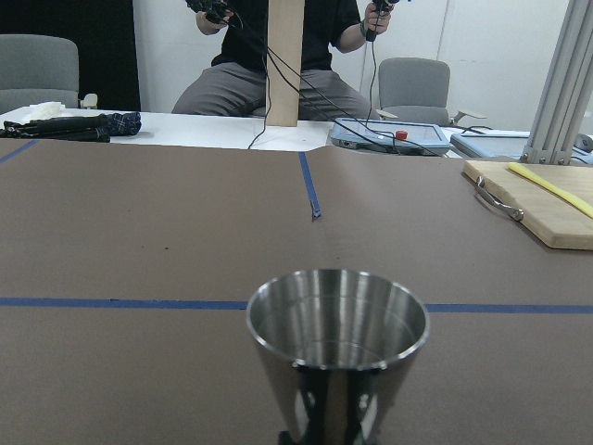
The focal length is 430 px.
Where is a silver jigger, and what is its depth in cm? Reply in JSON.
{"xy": [340, 334], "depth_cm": 21.5}
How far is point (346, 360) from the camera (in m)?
0.213
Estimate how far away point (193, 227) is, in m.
0.432
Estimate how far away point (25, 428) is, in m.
0.220
